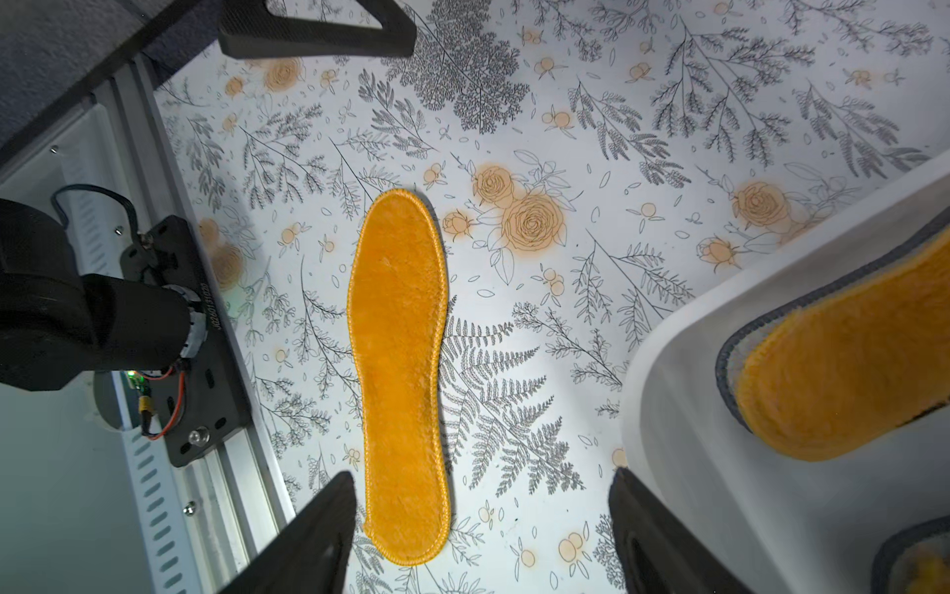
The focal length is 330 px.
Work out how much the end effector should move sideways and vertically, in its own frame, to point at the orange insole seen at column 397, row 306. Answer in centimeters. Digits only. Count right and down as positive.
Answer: (-6.1, 2.4)
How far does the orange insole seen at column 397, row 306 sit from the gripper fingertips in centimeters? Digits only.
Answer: 16.4
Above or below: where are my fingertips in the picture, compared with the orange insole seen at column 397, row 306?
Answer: below
